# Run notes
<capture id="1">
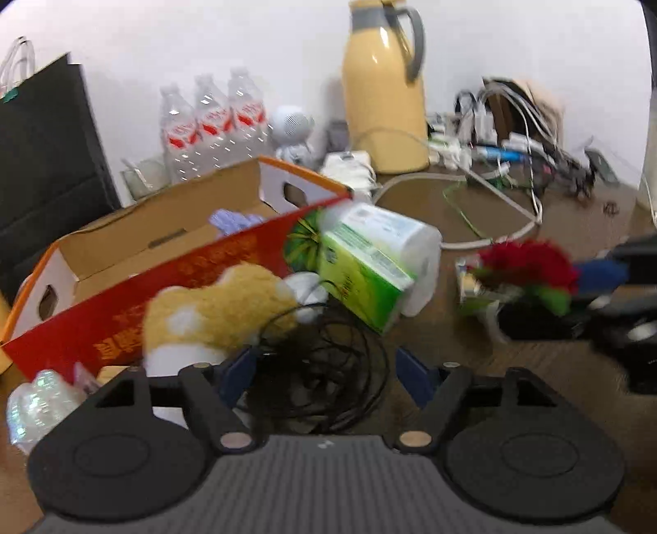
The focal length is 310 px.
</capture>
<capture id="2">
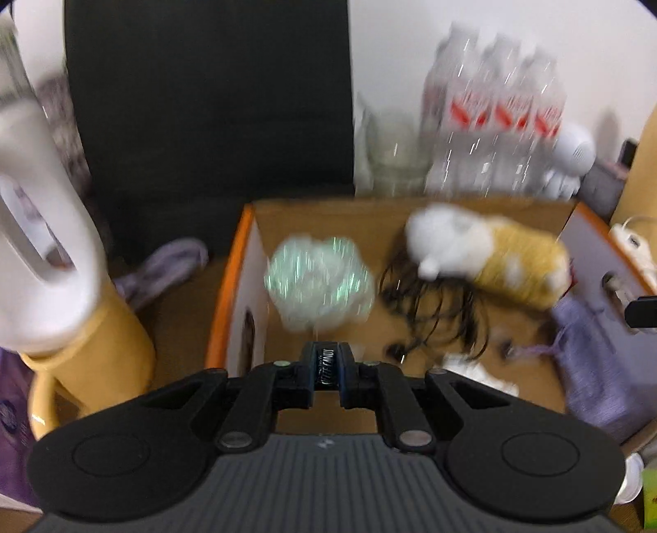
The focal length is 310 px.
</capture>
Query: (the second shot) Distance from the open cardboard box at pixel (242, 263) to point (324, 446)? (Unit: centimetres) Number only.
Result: 15.1
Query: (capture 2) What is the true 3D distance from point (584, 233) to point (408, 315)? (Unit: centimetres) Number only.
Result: 21.1
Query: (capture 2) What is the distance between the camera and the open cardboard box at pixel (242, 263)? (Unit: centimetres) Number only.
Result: 19.2
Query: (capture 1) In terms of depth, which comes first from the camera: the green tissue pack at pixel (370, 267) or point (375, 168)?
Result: green tissue pack at pixel (370, 267)
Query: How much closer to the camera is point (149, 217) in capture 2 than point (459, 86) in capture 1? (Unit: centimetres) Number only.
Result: 44.0
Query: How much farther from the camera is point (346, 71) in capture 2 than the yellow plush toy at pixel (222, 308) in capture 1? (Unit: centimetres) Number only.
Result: 2.5
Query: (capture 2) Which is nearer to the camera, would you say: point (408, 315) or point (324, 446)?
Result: point (324, 446)
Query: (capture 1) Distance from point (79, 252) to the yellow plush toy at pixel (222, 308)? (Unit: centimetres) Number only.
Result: 31.8
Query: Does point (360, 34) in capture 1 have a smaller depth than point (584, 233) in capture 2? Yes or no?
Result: no
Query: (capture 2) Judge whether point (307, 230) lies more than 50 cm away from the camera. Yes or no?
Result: no
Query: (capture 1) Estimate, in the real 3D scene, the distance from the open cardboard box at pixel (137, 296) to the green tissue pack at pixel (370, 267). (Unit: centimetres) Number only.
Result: 16.2
